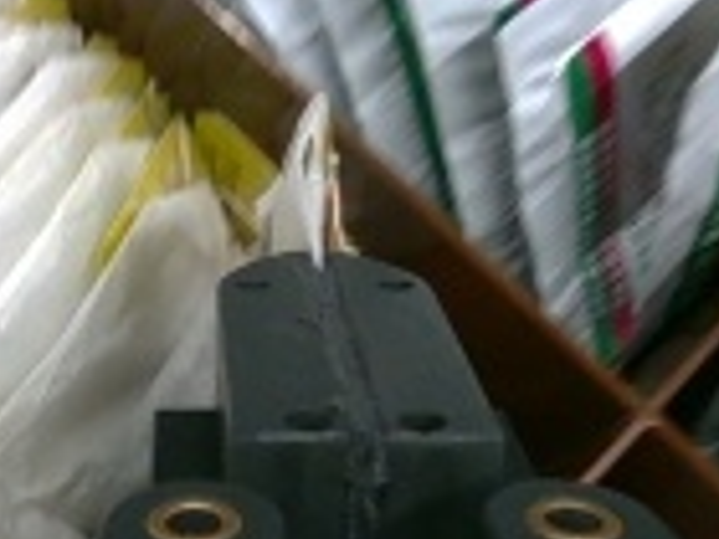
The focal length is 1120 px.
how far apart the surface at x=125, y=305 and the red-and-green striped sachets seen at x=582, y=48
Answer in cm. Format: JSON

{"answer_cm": 6.4}

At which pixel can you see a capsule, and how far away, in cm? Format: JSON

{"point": null, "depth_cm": null}

